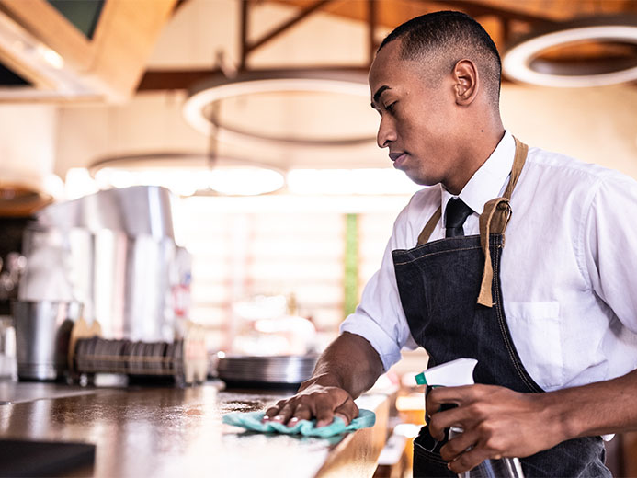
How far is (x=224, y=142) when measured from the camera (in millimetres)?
9284

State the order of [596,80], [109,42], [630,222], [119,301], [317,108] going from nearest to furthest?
[630,222] → [119,301] → [109,42] → [596,80] → [317,108]

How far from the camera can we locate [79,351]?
2.25 metres

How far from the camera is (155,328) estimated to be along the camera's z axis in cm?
263

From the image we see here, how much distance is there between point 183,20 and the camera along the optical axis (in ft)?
31.2

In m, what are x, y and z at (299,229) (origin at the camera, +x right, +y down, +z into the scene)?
(-0.24, -0.12, 9.23)

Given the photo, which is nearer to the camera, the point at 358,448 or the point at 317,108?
the point at 358,448

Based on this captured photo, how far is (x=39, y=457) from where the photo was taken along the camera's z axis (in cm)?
81

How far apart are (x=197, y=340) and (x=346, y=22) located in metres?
7.77

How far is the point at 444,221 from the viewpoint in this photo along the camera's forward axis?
149 centimetres

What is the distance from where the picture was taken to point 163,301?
2.66 m

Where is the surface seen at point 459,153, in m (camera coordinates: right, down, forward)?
(0.27, -0.16, 1.41)

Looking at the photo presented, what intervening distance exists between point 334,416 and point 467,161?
559mm

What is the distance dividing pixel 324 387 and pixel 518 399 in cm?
34

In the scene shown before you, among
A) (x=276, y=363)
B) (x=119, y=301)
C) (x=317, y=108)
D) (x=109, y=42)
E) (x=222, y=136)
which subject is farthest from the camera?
(x=317, y=108)

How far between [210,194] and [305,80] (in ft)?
12.2

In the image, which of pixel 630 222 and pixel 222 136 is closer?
pixel 630 222

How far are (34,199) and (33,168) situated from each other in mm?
1345

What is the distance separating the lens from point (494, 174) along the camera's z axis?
1.41m

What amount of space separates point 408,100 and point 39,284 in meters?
1.51

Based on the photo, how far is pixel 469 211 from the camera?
1.45 m

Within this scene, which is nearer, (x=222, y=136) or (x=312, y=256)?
(x=222, y=136)

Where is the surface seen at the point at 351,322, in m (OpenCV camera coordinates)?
(0.07, 0.18, 1.59)
